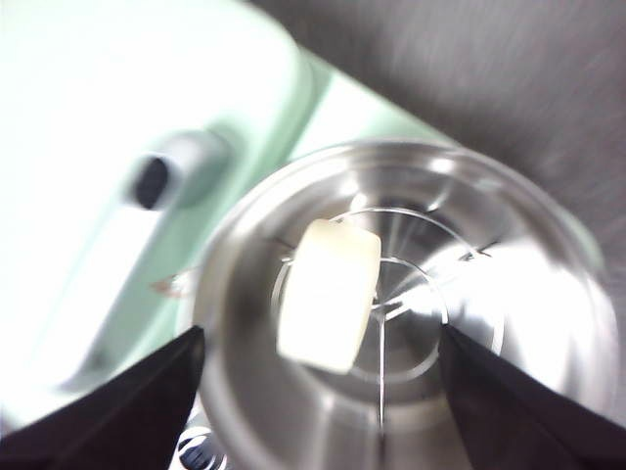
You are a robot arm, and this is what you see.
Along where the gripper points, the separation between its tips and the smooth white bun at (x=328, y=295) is 2.0 inches.
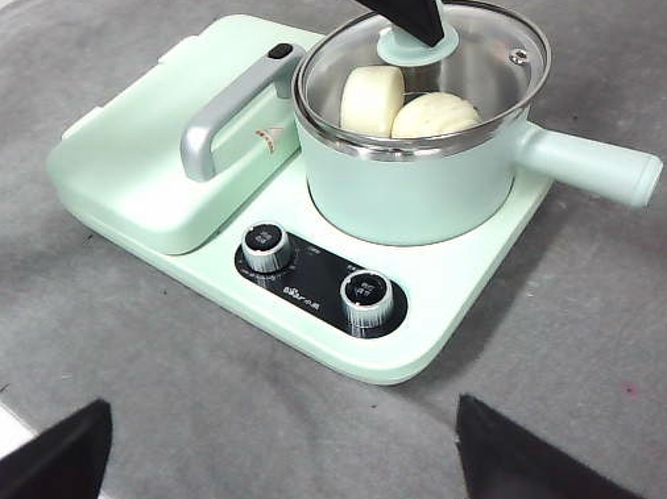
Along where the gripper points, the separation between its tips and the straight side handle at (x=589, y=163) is 9.8 inches.
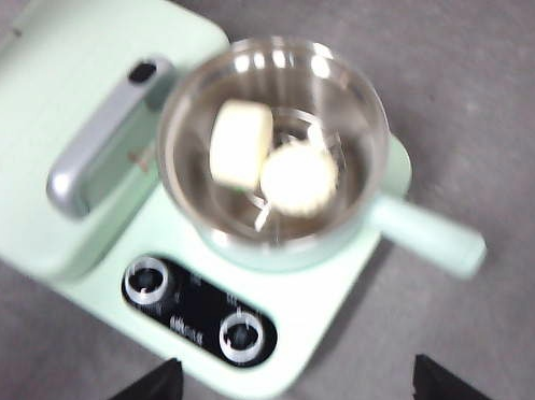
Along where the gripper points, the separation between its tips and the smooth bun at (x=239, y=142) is 9.4 inches.
